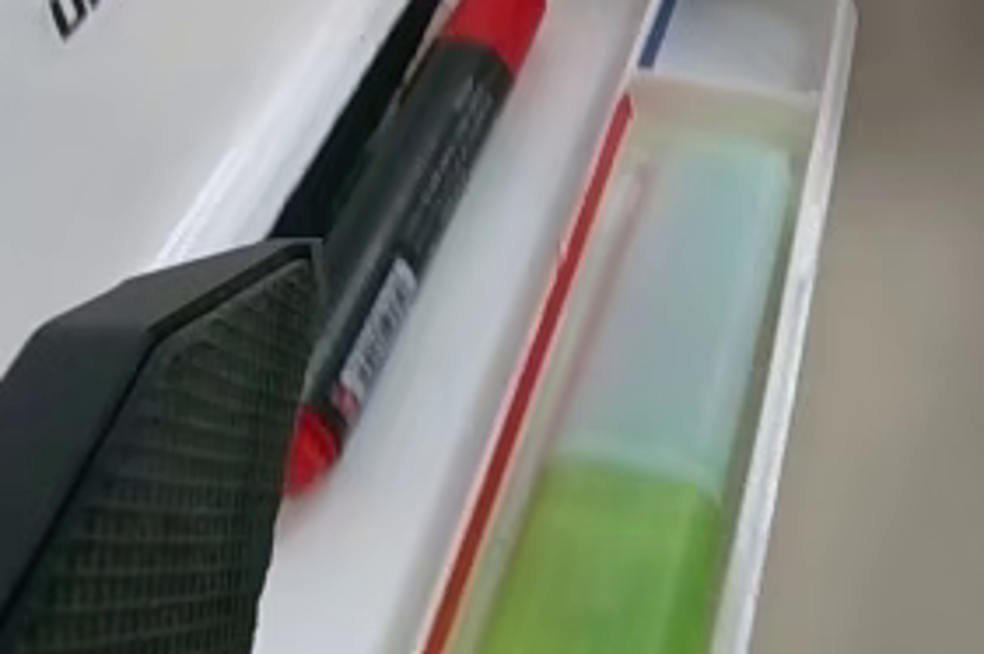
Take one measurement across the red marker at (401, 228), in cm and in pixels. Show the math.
Physical size ≈ 1.7 cm
Edges: (344, 202), (437, 244)
Size in pixels = √((437 - 344)² + (244 - 202)²) = 102 px
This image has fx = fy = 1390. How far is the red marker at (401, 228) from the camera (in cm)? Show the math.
Depth = focal length × physical size / size in pixels = 1390 × 1.7 / 102 = 23.2 cm
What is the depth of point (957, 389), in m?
0.218
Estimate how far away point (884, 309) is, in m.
0.230
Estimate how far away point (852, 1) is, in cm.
29.5
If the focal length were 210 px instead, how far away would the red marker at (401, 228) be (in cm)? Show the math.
Depth = focal length × physical size / size in pixels = 210 × 1.7 / 102 = 3.5 cm
